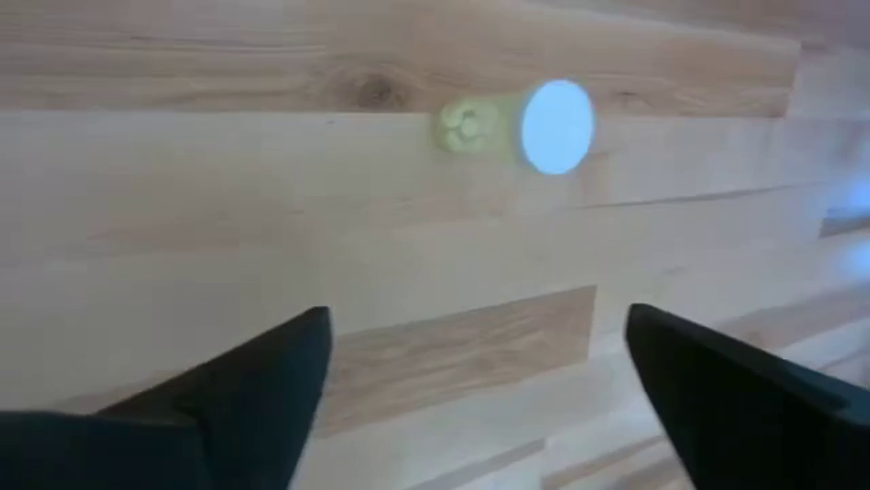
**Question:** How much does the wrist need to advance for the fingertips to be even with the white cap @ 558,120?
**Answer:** I'd say 31 mm.

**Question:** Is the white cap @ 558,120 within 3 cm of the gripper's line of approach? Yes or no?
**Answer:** no

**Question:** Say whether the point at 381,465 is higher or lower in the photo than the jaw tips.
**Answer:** The point at 381,465 is lower in the photo.

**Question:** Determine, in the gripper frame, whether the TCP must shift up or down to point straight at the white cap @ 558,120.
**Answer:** It's up.

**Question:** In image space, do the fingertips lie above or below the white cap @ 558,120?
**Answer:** The fingertips appear below the white cap @ 558,120 in the photo.

